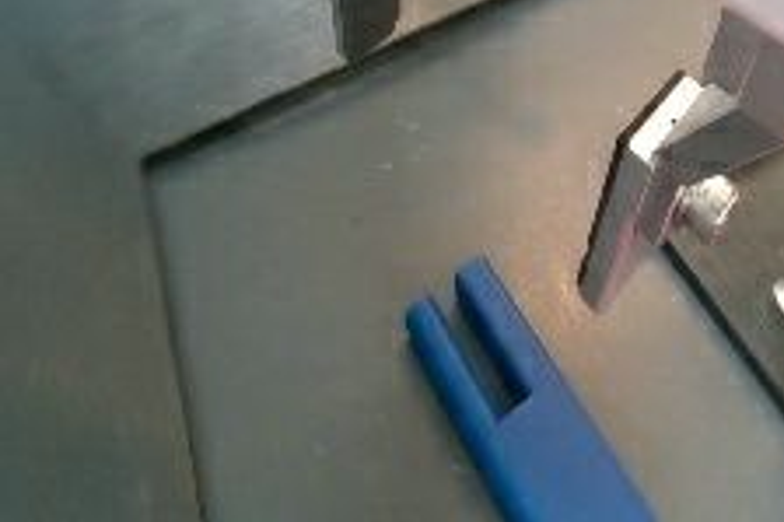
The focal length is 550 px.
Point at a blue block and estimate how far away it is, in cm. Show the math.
Position in the image: (554, 481)
Edges: (478, 460), (580, 406)
Apparent size = √((580 − 478)² + (460 − 406)²) = 115 px
Real size ≈ 3.9 cm
Distance from the camera = focal length × real size / apparent size = 550 × 3.9 / 115 = 18.7 cm
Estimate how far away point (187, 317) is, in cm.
23.6
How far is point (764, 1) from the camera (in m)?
0.064
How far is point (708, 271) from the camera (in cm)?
23.1
